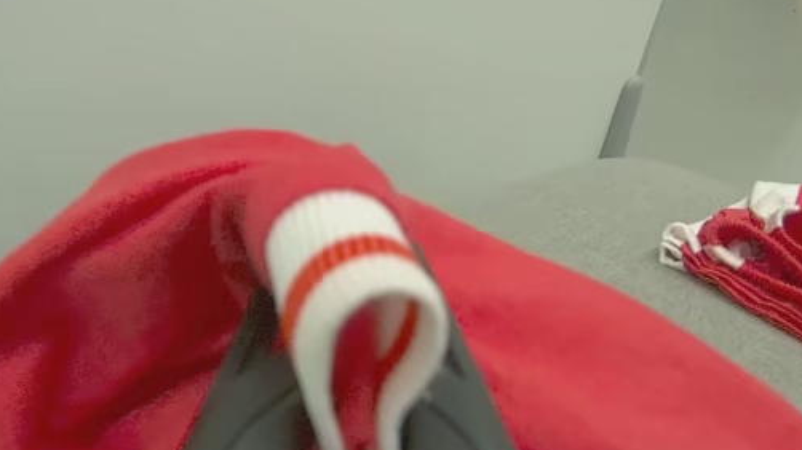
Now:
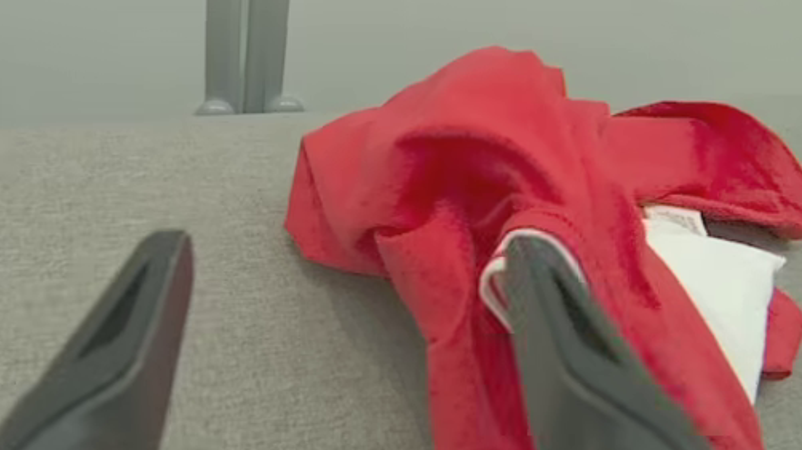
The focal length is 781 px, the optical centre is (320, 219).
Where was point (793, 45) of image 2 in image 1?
[490, 75]
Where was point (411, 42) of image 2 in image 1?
[69, 172]
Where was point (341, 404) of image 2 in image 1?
out of view
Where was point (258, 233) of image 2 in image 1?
out of view
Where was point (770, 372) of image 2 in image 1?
out of view
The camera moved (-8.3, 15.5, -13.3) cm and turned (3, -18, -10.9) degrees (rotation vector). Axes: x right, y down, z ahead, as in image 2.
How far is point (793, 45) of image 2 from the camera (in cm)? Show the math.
Same point in image 1: (490, 75)
Lens distortion: small
Without the rotation = (490, 75) rotated by (-3, 18, 10.9) degrees = (797, 165)
Parallax in y = 165 − 45 = 120 px
Pixels from centre = 165 − 219 = -54 px
Depth = (focal length × move down − pixels from centre × move ahead) / parallax = (781 × 15.5 − (-54) × (-13.3)) / 120 = (12105.5 − 718.2) / 120 = 11387.3 / 120 = 94.9 cm
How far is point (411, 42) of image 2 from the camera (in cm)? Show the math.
Same point in image 1: (69, 172)
Lens distortion: small
Without the rotation = (69, 172) rotated by (-3, 18, 10.9) degrees = (330, 193)
Parallax in y = 193 − 42 = 151 px
Pixels from centre = 193 − 219 = -26 px
Depth = (focal length × move down − pixels from centre × move ahead) / parallax = (781 × 15.5 − (-26) × (-13.3)) / 151 = (12105.5 − 345.8) / 151 = 11759.7 / 151 = 77.9 cm
